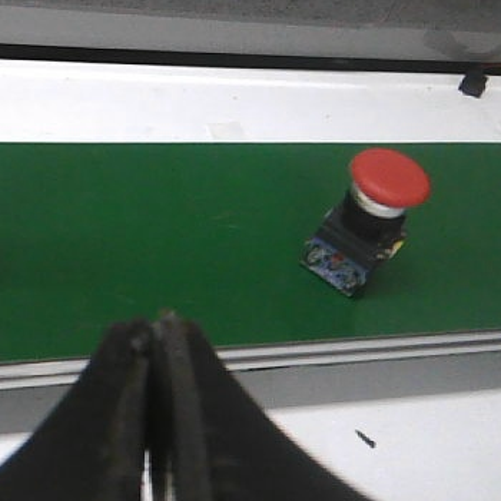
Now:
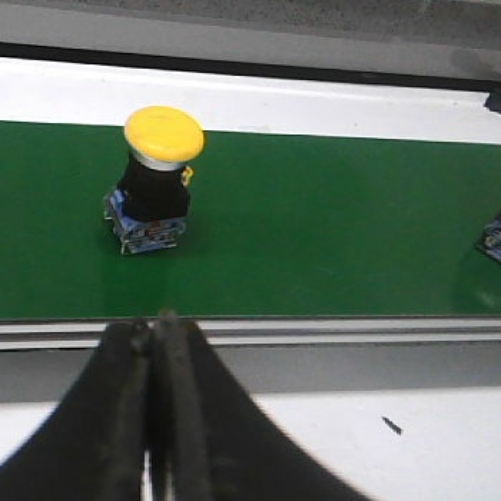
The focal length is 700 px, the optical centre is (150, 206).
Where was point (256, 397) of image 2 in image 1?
hidden
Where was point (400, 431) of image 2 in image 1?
[373, 444]
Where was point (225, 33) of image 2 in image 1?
[192, 25]
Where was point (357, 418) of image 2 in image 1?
[330, 432]
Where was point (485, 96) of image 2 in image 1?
[461, 79]
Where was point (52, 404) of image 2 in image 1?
[21, 437]
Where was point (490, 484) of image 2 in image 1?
[464, 494]
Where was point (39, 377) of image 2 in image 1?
[7, 409]
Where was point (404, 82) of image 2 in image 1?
[376, 66]
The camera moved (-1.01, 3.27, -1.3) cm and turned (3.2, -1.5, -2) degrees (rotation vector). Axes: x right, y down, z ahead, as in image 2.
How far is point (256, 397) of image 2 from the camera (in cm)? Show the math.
Match in image 1: hidden, so can't triangulate
Depth ≈ 39.7 cm
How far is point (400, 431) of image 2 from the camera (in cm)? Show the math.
Match in image 1: (373, 444)
Lens distortion: small
With the camera's turn undone = (373, 444) rotated by (-3.2, 1.5, 2) degrees = (389, 499)
Parallax in y = 499 - 431 = 68 px
Pixels from centre = 499 - 206 = 293 px
Depth = (focal length · move down - pixels from centre · move ahead) / parallax = (700 · 3.27 - 293 · (-1.3)) / 68 = (2289 - (-380.9)) / 68 = 2669.9 / 68 = 39.3 cm
